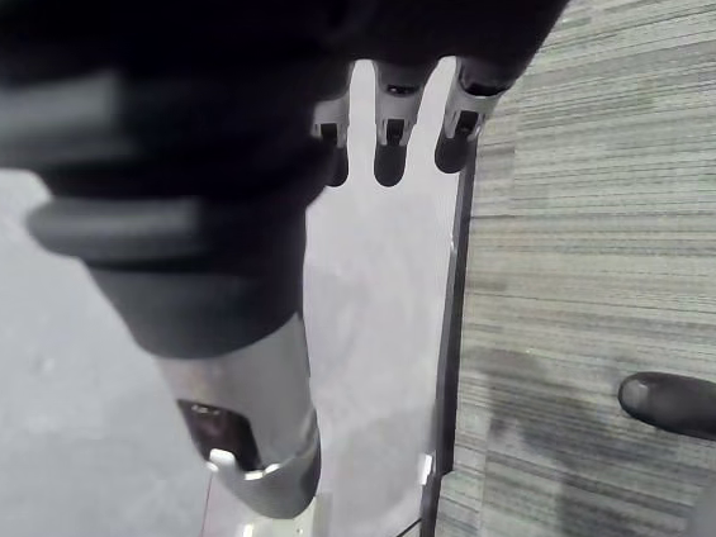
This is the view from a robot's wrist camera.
> Which one's nearer, point (431,394) or point (346,247)?
[a] point (431,394) [b] point (346,247)
[b]
> Using depth, how far is point (14,262) from point (346,247)?
[a] 560 millimeters [b] 262 millimeters [c] 57 millimeters [d] 122 millimeters
[b]
> Is distance camera to point (70,422) smaller than 100 millimeters?
[a] Yes [b] No
[b]
